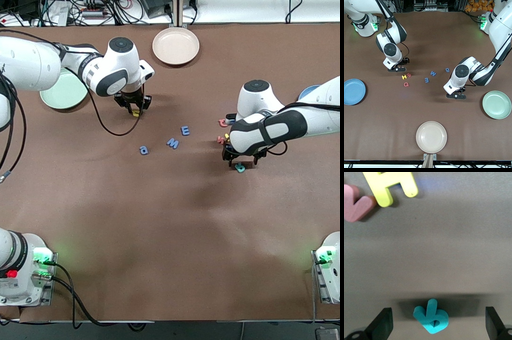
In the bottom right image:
Aligning the fingers with the teal letter at (x=431, y=317), as seen in the wrist camera, takes a vertical move of 1 millimetre down.
